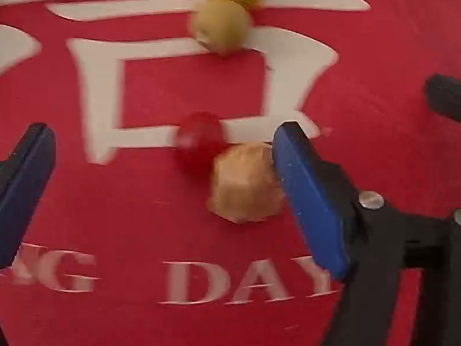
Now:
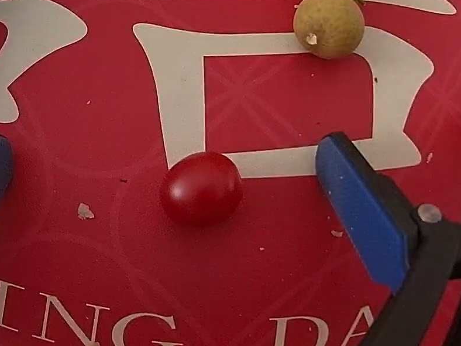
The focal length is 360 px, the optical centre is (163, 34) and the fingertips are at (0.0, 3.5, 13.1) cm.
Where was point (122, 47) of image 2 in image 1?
[61, 57]
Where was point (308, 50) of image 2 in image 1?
[209, 50]
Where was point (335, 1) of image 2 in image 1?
[219, 6]
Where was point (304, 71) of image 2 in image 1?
[206, 67]
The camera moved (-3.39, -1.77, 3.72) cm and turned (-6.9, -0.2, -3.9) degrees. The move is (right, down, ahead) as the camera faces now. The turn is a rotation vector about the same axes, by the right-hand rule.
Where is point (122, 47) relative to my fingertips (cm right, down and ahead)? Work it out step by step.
In image 1: (61, 57)
Lens distortion: small
With the camera's turn undone = (61, 57) rotated by (6.9, 0.2, 3.9) degrees = (62, 7)
Disparity in x = 62 - 122 = -60 px
Pixels from centre = 62 - 163 = -101 px
Depth = (focal length * move right - pixels from centre * move ahead) / disparity = (360 * (-3.39) - (-101) * 3.72) / (-60) = (-1220.4 - (-375.72)) / (-60) = -844.68 / (-60) = 14.1 cm
Right of the camera = (x - centre x) * depth / focal length = (122 - 163) * 14.1 / 360 = -1.6 cm
Down from the camera = (y - centre y) * depth / focal length = (47 - 34) * 14.1 / 360 = 0.5 cm
Offset = (right, down, depth) - fingertips = (-1.6, 0.5, 14.1) - (0.0, 3.5, 13.1) = (-1.6, -3.0, 1.0) cm
Between the fingers? no
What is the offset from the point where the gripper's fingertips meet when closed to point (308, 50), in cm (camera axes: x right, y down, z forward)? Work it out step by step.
In image 1: (209, 50)
Lens distortion: too large to triangulate
Depth: about 13.4 cm
Right of the camera: about 5.8 cm
Down from the camera: about 0.6 cm
Offset = (right, down, depth) - fingertips = (5.8, 0.6, 13.4) - (0.0, 3.5, 13.1) = (5.8, -2.9, 0.3) cm
Between the fingers? no
